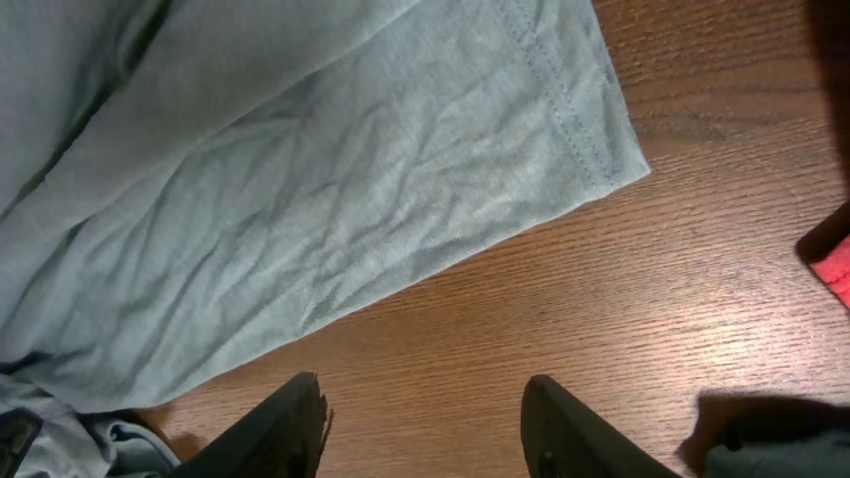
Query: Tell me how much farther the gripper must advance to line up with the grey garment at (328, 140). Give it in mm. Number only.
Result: 104
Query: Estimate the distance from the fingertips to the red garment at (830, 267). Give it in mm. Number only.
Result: 159
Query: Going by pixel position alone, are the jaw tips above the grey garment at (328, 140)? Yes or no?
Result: no
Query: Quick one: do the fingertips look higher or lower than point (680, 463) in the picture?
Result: higher
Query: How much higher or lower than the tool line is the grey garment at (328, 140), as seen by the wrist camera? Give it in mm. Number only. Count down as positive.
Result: -34
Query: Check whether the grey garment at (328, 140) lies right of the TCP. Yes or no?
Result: no
